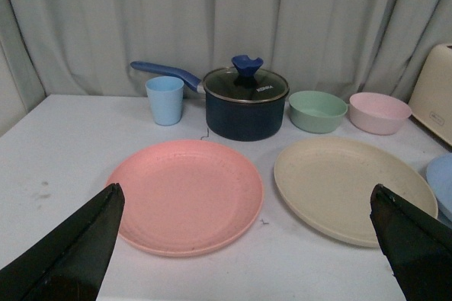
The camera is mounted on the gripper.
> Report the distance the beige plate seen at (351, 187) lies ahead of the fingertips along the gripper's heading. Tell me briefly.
27.7 cm along the approach axis.
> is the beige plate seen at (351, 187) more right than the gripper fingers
Yes
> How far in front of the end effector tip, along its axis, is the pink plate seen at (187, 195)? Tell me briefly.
Still 26.1 cm.
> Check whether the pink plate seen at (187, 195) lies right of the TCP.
No
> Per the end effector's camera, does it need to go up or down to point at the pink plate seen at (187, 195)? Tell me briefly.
Nudge it down.
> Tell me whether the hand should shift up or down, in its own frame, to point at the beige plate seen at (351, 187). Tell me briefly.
It's down in the gripper's frame.
